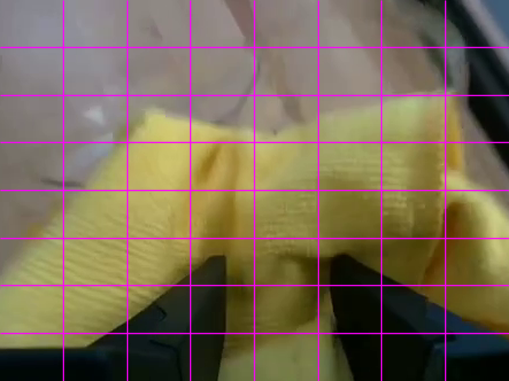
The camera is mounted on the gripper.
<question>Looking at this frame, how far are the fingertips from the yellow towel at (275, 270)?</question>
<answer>0.4cm.</answer>
